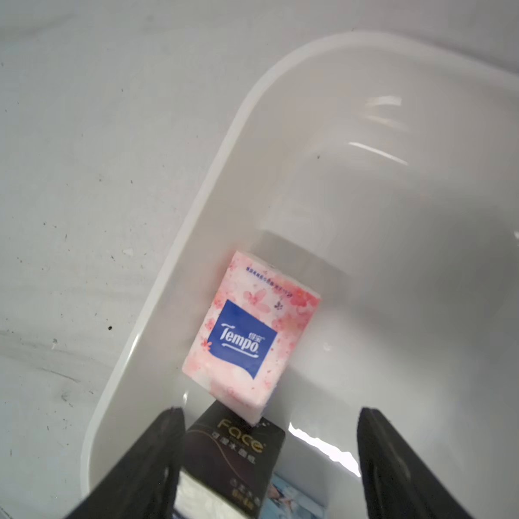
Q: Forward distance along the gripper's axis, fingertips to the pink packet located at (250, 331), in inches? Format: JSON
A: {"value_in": 2.4}
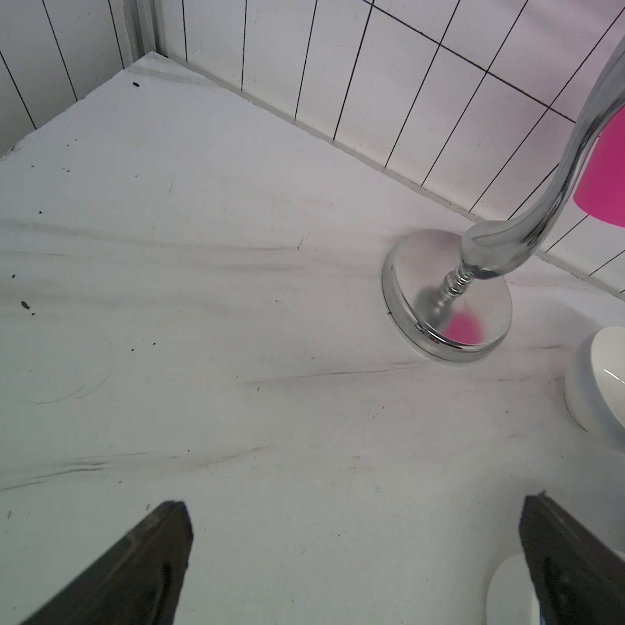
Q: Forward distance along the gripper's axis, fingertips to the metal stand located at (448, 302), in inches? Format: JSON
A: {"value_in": 10.1}
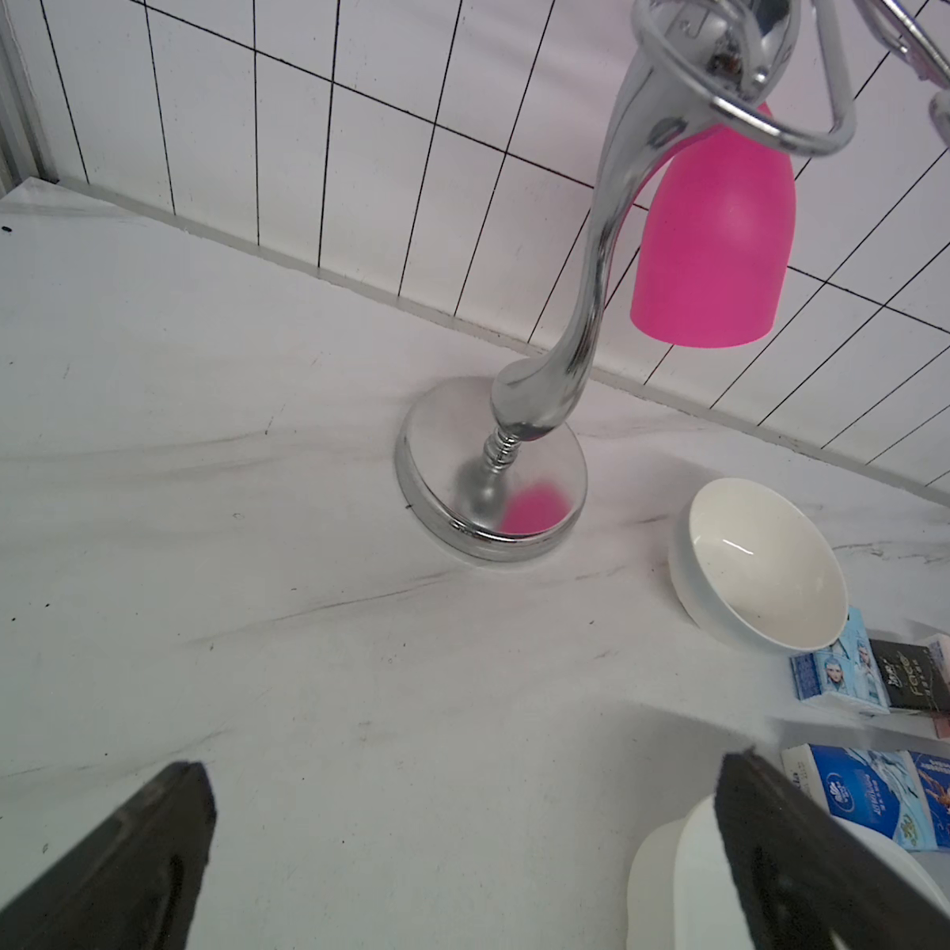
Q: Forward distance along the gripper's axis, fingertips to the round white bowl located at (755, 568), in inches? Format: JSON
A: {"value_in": 10.4}
